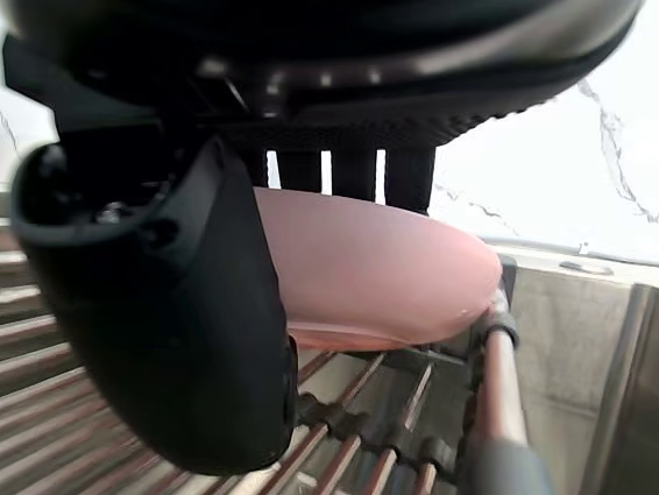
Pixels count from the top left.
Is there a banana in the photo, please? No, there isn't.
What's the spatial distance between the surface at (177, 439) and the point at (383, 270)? About 0.053 m.
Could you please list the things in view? Black gripper, pink dish-like object, rack, marbled wall, metal surface.
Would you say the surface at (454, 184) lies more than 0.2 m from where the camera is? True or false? True.
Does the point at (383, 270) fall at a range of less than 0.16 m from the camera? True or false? True.
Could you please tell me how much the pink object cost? The photo can't show its price.
